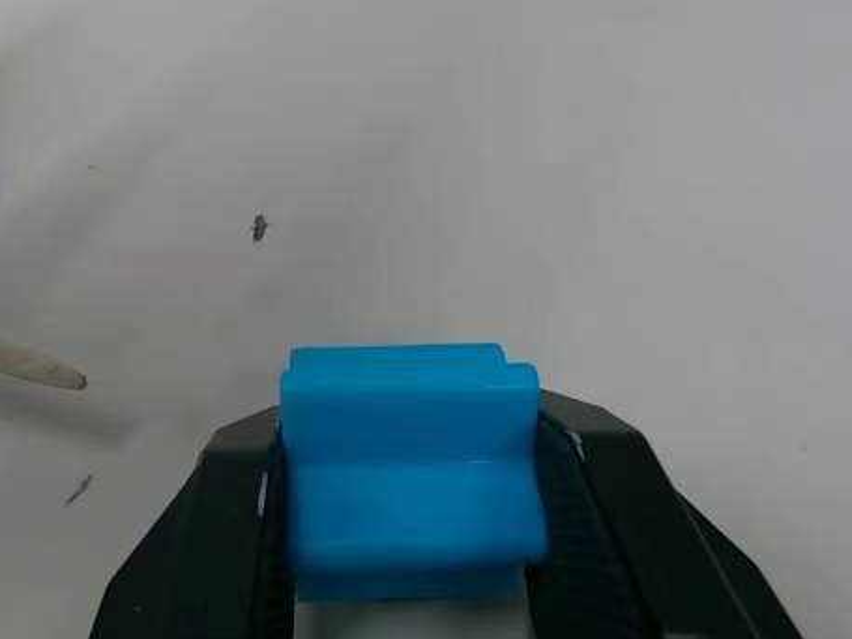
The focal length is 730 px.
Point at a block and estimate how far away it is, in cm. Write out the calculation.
Pixel: (412, 467)
Edges: (410, 345), (419, 596)
Size in the image = √((419 − 410)² + (596 − 345)²) = 251 px
Actual size ≈ 2.9 cm
Distance = focal length × actual size ÷ size in the image = 730 × 2.9 ÷ 251 = 8.4 cm
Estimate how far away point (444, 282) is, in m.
0.118
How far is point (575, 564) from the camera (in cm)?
7.2
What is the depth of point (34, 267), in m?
0.131
